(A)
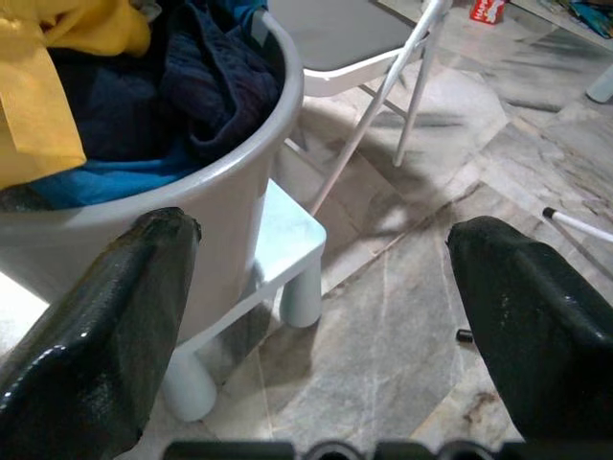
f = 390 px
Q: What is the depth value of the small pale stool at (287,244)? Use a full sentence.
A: The photo places the small pale stool at (287,244) at a depth of 22.9 inches.
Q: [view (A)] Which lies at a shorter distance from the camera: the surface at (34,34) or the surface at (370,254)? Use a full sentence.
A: Comparing the surface at (34,34) and the surface at (370,254), the smaller distance from the camera belongs to the surface at (34,34).
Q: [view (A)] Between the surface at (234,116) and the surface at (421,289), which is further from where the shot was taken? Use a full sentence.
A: Comparing how far the surface at (421,289) and the surface at (234,116) are from the camera, the farther is the surface at (421,289).
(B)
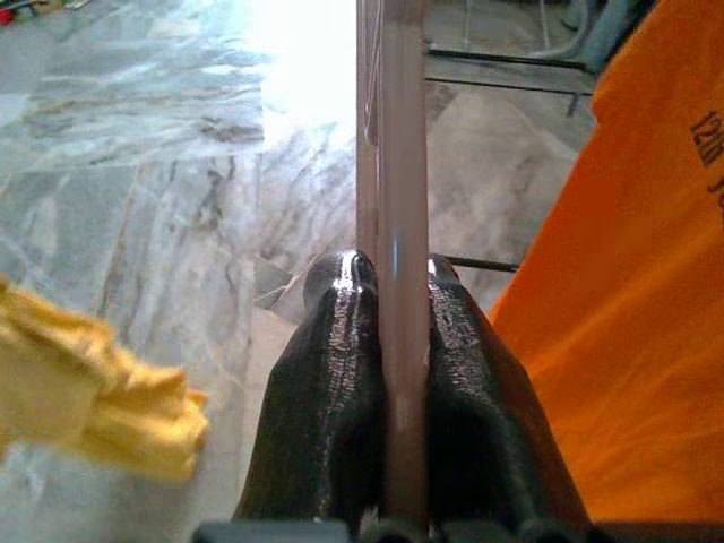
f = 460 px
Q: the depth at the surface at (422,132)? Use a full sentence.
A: The distance from the camera to the surface at (422,132) is 2.5 inches.
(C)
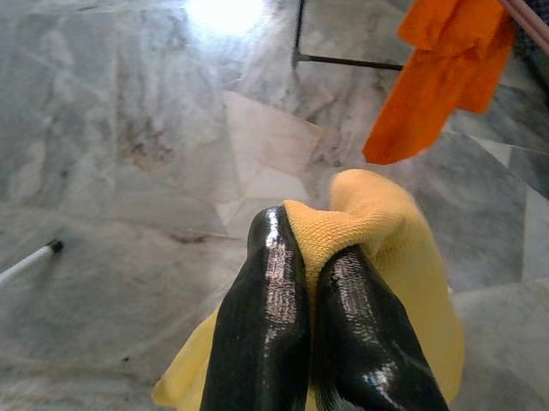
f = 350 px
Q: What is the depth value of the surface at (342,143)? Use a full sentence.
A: Measured from the camera, the surface at (342,143) is 40.0 inches away.
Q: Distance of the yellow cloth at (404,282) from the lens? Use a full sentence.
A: From where the picture was taken, the yellow cloth at (404,282) is about 3.9 inches away.
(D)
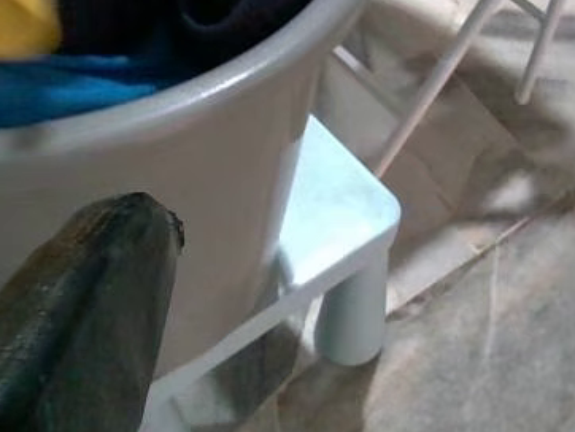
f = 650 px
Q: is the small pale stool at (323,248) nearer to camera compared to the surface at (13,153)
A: no
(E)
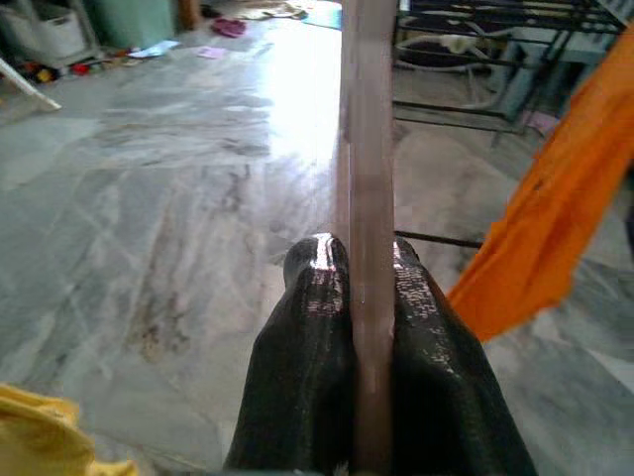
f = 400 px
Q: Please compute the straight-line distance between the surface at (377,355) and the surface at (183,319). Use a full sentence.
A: The surface at (183,319) lies at a distance from the surface at (377,355) of about 37.4 inches.
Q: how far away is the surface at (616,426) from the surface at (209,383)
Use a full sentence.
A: The real-world distance between the surface at (209,383) and the surface at (616,426) is approximately 32.8 inches.
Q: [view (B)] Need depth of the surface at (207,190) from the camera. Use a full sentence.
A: Seen from the camera, the surface at (207,190) lies at a depth of 42.6 inches.
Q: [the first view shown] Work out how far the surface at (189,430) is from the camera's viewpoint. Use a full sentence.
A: The distance from the camera to the surface at (189,430) is 27.1 inches.
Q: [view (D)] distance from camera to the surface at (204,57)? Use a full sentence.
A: From the lens, the surface at (204,57) is about 9.7 inches away.
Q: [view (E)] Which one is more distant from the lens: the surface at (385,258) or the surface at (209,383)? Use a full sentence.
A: Of the pair the surface at (385,258) and the surface at (209,383), the one farther out is the surface at (209,383).
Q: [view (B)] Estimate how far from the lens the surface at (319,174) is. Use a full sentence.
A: The surface at (319,174) lies at roughly 43.9 inches from the camera.
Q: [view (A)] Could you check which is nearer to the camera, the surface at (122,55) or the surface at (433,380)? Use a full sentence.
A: Of the surface at (122,55) and the surface at (433,380), the one in front from the camera's view is the surface at (122,55).
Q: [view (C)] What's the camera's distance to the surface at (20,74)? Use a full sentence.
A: From where the picture was taken, the surface at (20,74) is about 39.4 inches away.
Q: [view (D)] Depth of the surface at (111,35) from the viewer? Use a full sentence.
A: The distance from the camera to the surface at (111,35) comes out to 9.8 inches.
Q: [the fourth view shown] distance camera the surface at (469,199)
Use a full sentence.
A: From the look of it, the surface at (469,199) is 37.7 inches from the camera.
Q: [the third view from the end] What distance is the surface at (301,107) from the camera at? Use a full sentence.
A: The surface at (301,107) has a depth from the camera of 42.1 inches.
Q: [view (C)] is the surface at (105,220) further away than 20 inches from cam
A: yes
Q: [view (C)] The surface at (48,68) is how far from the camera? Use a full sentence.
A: The camera sees the surface at (48,68) at a depth of 40.3 inches.
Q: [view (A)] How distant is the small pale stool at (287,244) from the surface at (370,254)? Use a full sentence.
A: As the crow flies, the surface at (370,254) to the small pale stool at (287,244) is 16.1 inches.
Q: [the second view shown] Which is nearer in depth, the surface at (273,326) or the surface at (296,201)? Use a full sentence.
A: Between the surface at (273,326) and the surface at (296,201), the lens is nearest to the surface at (273,326).
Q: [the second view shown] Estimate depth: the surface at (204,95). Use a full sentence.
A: The distance from the camera to the surface at (204,95) is 50.8 inches.
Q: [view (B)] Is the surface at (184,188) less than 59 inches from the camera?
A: yes
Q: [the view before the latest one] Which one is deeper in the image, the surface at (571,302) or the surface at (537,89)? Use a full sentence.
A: Of the two, the surface at (537,89) and the surface at (571,302), the farther is the surface at (537,89).
